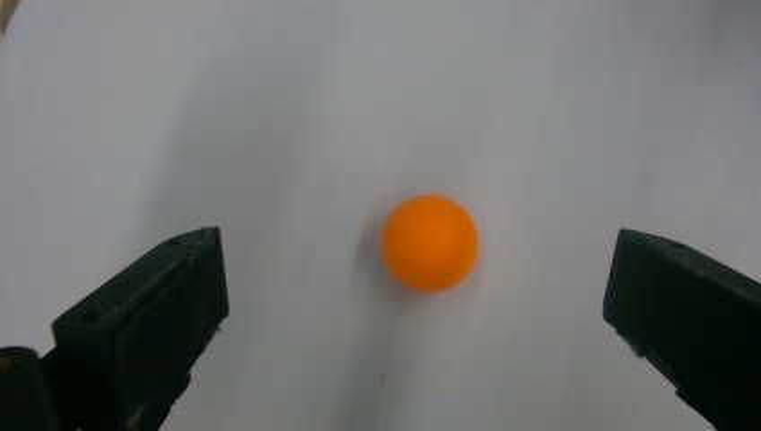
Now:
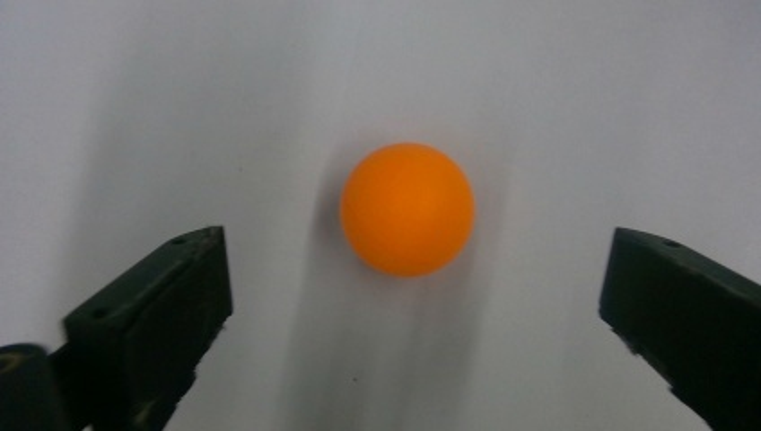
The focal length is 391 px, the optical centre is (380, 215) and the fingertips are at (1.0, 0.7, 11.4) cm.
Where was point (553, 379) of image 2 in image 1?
[555, 383]
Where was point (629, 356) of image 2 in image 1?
[633, 359]
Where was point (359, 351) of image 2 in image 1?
[386, 354]
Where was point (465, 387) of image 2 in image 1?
[474, 388]
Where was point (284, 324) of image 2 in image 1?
[326, 331]
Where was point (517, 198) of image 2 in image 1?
[520, 237]
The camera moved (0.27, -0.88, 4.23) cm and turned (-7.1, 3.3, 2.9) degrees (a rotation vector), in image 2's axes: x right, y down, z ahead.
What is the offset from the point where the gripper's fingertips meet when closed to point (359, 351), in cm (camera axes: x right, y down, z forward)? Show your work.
Same point in image 1: (386, 354)
Lens distortion: small
Corrected for the turn = (386, 354) rotated by (7.1, -3.3, -2.9) degrees = (369, 302)
Parallax in y = 302 − 351 = -49 px
Pixels from centre = 302 − 215 = 87 px
Depth = (focal length × move down − pixels from centre × move ahead) / parallax = (391 × (-0.88) − 87 × 4.23) / (-49) = (-344.08 − 368.01) / (-49) = -712.09 / (-49) = 14.5 cm
Right of the camera = (x − centre x) × depth / focal length = (359 − 380) × 14.5 / 391 = -0.8 cm
Down from the camera = (y − centre y) × depth / focal length = (351 − 215) × 14.5 / 391 = 5.0 cm
From the fingertips = (right, down, depth) − fingertips = (-0.8, 5.0, 14.5) − (1.0, 0.7, 11.4) = (-1.8, 4.3, 3.1) cm
If I closed now, would that point be between the fingertips? no
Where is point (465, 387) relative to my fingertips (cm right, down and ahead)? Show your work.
Same point in image 1: (474, 388)
Lens distortion: small
Corrected for the turn = (474, 388) rotated by (7.1, -3.3, -2.9) degrees = (454, 327)
Parallax in y = 327 − 387 = -60 px
Pixels from centre = 327 − 215 = 112 px
Depth = (focal length × move down − pixels from centre × move ahead) / parallax = (391 × (-0.88) − 112 × 4.23) / (-60) = (-344.08 − 473.76) / (-60) = -817.84 / (-60) = 13.6 cm
Right of the camera = (x − centre x) × depth / focal length = (465 − 380) × 13.6 / 391 = 3.0 cm
Down from the camera = (y − centre y) × depth / focal length = (387 − 215) × 13.6 / 391 = 6.0 cm
From the fingertips = (right, down, depth) − fingertips = (3.0, 6.0, 13.6) − (1.0, 0.7, 11.4) = (2.0, 5.3, 2.2) cm
If I closed now, would that point be between the fingertips? no
